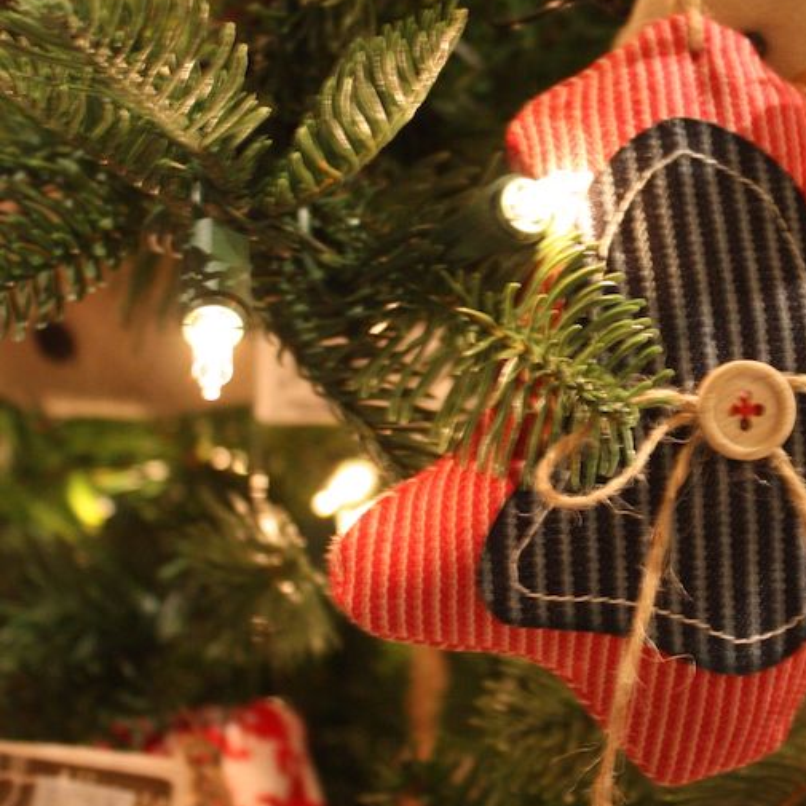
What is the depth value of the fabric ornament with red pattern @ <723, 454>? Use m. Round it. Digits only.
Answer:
0.40
